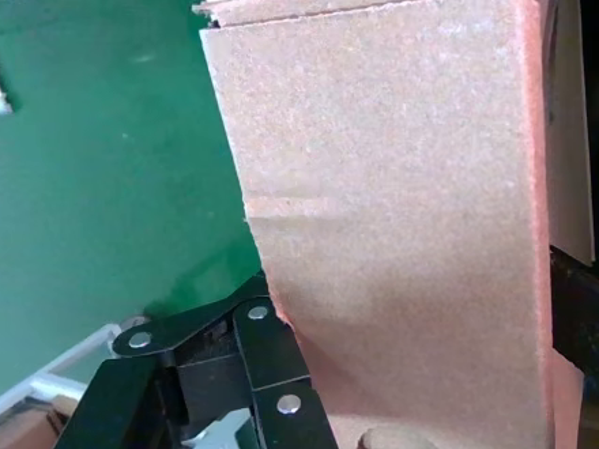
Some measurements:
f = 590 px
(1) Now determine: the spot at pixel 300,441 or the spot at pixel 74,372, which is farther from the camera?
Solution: The spot at pixel 74,372
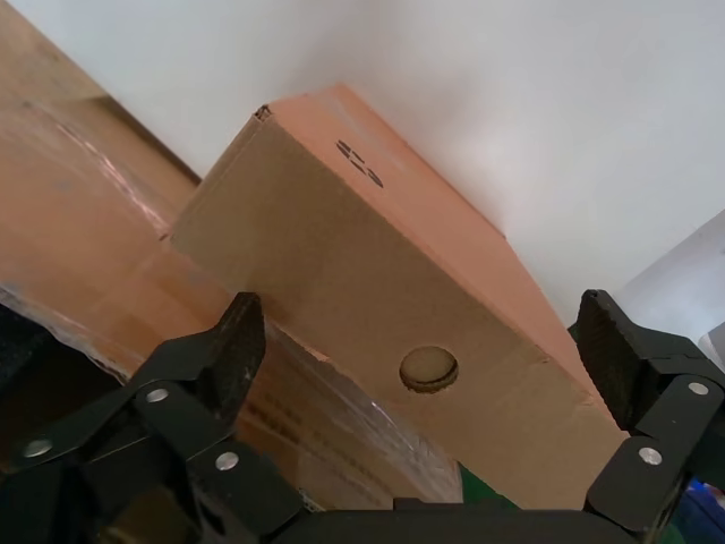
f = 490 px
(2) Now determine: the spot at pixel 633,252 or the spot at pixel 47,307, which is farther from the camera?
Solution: The spot at pixel 633,252
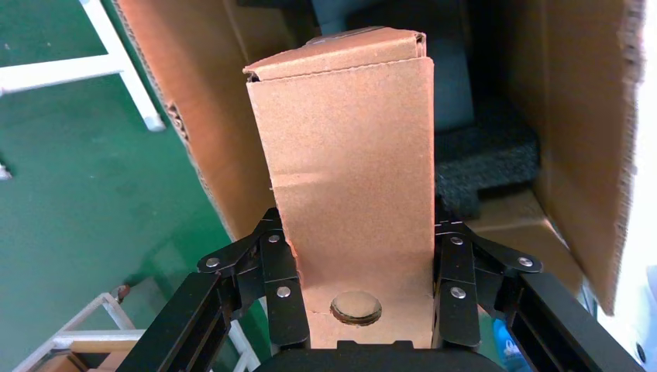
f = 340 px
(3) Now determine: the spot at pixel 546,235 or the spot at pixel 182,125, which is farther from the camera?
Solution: The spot at pixel 546,235
